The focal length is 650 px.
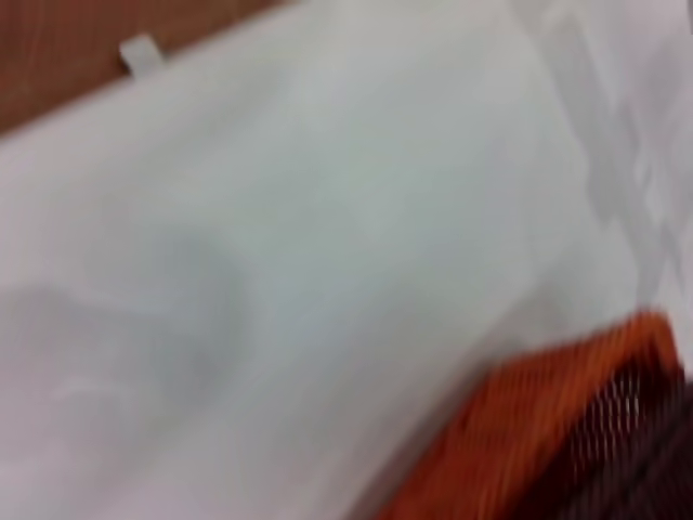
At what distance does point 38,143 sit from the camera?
0.22 metres

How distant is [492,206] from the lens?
0.40 m

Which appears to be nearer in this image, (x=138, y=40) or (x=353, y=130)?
(x=138, y=40)

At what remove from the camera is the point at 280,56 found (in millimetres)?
286

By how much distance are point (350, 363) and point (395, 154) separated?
0.360ft

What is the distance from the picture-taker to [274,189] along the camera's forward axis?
0.28 m

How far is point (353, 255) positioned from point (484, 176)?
0.390 ft

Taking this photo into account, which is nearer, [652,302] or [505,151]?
[505,151]

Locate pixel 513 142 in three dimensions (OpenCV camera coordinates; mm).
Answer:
(101, -75, 416)

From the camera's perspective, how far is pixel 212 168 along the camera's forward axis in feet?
0.86

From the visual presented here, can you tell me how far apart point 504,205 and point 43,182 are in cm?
27.5

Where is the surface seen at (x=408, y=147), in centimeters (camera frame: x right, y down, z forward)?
(2.9, -6.0, 34.6)

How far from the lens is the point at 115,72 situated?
0.772ft

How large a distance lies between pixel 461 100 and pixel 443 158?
39 millimetres

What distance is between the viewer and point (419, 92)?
0.35 m

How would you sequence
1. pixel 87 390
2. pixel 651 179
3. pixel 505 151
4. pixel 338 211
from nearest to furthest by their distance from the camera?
1. pixel 87 390
2. pixel 338 211
3. pixel 505 151
4. pixel 651 179

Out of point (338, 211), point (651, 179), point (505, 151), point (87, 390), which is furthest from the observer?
point (651, 179)

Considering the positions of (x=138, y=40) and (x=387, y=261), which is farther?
(x=387, y=261)

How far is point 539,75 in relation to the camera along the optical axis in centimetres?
43.5

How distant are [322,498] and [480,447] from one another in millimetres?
80

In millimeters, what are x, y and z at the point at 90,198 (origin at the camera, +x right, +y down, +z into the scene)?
(-92, -22, 231)

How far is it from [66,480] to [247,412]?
0.07m

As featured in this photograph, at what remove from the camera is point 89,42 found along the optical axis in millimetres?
229
